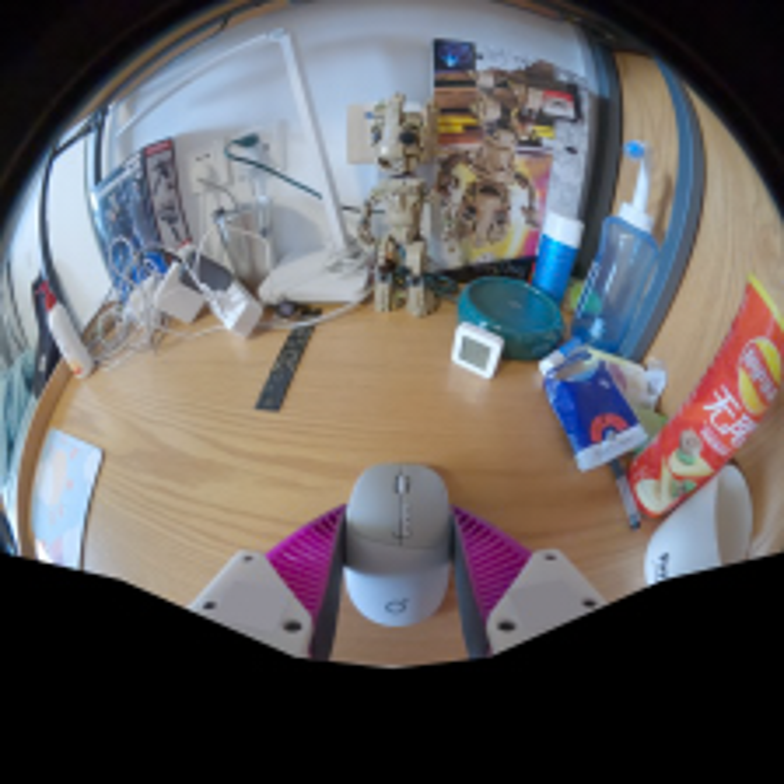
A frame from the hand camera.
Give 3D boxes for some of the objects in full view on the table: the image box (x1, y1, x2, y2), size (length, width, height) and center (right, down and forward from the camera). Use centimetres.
1. blue snack packet: [542, 350, 648, 472]; [10.7, 7.5, 3.0]; [17.6, 1.6, 23.4] cm

